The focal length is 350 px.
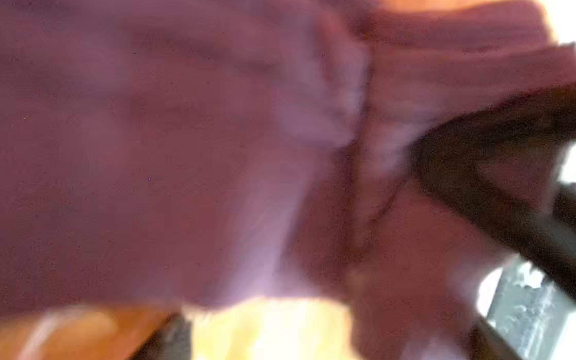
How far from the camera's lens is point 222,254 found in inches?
3.87

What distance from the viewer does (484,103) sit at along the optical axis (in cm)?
7.4

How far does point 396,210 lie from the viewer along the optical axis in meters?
0.096

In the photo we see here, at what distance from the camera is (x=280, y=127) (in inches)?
3.69

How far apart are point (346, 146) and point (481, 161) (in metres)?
0.036

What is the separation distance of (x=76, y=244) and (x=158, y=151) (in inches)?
1.04

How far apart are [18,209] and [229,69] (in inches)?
2.04

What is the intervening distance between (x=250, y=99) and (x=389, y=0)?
5.0cm

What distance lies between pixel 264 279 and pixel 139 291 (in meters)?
0.033

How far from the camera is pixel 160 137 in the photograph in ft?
0.278

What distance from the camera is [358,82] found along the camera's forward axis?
0.292 ft

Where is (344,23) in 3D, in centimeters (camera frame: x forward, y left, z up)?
(8.9, -1.6, 4.0)

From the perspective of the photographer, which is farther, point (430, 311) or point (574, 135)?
point (430, 311)

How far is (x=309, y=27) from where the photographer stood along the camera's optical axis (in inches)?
3.35

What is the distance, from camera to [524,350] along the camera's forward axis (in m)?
0.226

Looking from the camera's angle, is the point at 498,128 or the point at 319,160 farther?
the point at 319,160

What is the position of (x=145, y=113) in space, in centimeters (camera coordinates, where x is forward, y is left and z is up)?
(8.1, 3.2, 1.5)

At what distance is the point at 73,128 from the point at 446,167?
87 mm

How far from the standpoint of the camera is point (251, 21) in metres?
0.082

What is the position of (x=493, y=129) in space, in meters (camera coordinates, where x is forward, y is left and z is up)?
(0.074, -0.047, 0.011)

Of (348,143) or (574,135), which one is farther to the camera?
(348,143)
